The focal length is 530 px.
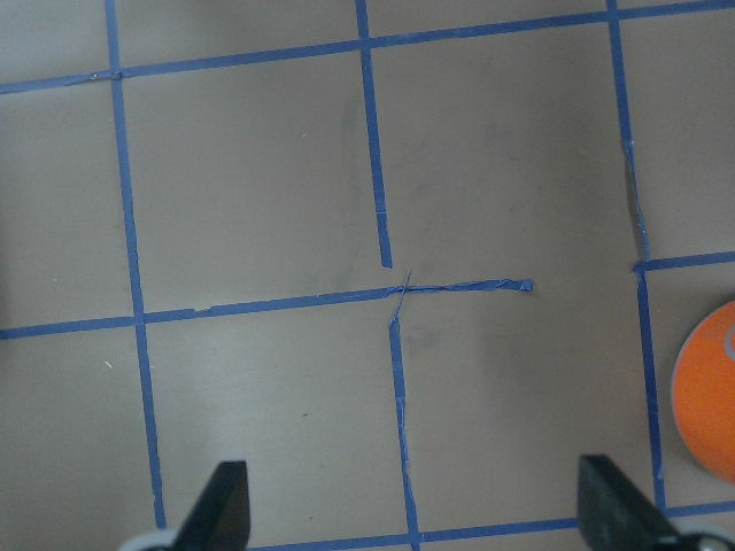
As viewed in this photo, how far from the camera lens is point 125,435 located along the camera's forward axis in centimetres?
51.9

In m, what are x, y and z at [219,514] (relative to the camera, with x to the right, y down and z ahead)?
(-0.033, 0.053, 0.119)

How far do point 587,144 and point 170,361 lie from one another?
451mm

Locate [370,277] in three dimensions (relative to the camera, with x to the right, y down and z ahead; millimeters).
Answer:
(1, 0, 512)

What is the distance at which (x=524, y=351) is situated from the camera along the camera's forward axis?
50.8 cm

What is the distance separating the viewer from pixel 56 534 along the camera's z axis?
0.521 meters

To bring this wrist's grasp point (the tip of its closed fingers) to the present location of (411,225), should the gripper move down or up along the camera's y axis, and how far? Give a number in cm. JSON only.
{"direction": "up", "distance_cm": 10.7}

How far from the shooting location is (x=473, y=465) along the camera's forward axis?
0.509 metres

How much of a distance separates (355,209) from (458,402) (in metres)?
0.210

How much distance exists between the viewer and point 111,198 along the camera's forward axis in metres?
0.519

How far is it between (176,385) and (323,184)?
0.792ft

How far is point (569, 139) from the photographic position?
1.663 feet

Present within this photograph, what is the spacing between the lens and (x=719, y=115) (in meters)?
0.503

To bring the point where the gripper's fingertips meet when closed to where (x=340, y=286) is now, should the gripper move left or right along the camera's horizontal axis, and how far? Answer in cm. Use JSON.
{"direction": "left", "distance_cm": 4.0}

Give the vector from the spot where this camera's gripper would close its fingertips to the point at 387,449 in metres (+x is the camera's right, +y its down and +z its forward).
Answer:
(0.006, 0.107, 0.351)

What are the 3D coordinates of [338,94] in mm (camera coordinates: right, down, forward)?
(-30, -176, 512)

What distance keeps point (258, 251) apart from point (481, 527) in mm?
340

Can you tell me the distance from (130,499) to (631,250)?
1.769 ft

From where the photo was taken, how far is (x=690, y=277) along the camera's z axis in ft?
1.652

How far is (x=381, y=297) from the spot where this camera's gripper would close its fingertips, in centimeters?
35.3

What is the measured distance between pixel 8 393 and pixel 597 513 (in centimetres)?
56.9

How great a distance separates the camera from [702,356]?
18.27 inches
